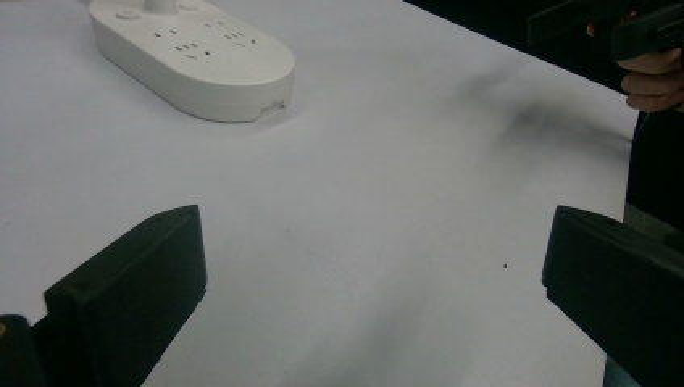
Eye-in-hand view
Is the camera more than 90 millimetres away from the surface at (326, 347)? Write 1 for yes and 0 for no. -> 1
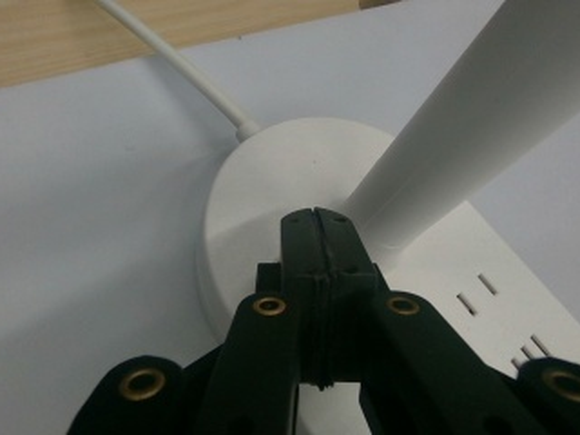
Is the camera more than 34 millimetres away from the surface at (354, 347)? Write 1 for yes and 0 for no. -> 1
